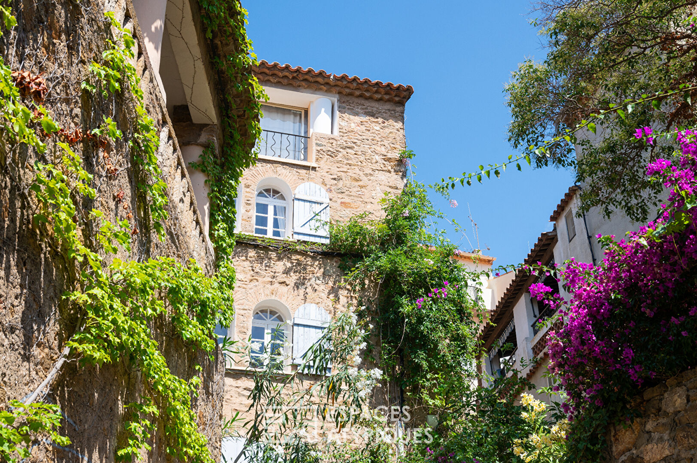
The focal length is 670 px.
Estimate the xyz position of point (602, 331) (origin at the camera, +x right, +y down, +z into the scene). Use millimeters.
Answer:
(2598, 1023, 6887)

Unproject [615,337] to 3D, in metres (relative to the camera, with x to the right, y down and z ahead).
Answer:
(2.67, 1.06, 6.74)

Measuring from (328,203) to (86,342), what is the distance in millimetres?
10157

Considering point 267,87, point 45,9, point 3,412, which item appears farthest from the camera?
point 267,87

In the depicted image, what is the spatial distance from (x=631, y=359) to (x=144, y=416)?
4.55 metres

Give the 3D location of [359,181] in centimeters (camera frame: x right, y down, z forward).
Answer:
(23, -104, 1399)

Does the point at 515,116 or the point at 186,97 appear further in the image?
the point at 515,116

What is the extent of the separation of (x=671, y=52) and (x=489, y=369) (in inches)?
524

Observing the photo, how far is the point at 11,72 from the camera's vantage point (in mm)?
2873

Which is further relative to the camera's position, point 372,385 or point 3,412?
point 372,385

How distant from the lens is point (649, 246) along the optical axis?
6.50 meters

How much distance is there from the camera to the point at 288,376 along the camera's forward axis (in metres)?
11.2

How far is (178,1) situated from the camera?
6.62 metres

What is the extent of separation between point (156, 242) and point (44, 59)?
1.94 meters

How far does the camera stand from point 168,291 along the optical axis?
4.58 meters

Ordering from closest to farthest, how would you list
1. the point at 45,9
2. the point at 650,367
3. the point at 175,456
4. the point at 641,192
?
1. the point at 45,9
2. the point at 175,456
3. the point at 650,367
4. the point at 641,192

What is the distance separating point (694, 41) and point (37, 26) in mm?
8554

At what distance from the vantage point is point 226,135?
8.03 metres

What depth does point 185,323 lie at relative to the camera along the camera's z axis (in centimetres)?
534

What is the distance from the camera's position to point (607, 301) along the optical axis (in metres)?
6.83

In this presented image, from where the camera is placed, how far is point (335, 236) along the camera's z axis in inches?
507

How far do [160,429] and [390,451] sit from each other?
6012mm

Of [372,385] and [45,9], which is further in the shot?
[372,385]
